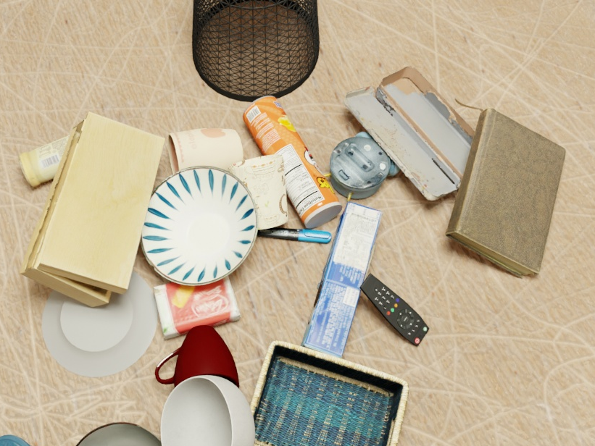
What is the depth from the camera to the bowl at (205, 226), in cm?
97.5
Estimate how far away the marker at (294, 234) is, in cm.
100.0
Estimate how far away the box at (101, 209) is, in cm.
94.3
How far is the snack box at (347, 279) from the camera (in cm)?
94.4
